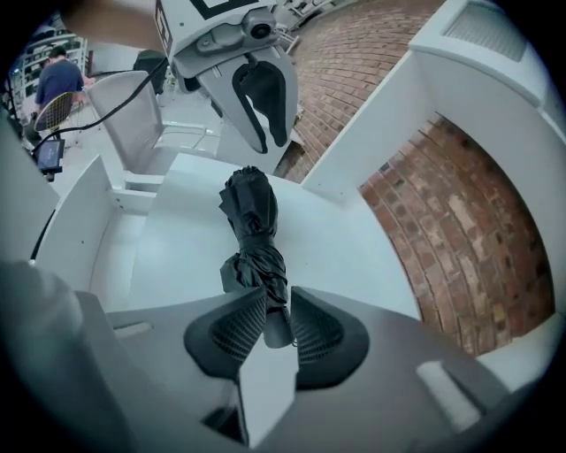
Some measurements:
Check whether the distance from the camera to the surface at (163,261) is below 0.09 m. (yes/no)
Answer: No.
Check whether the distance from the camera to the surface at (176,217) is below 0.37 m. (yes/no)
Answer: Yes.
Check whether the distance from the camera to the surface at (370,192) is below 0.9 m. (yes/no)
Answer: Yes.
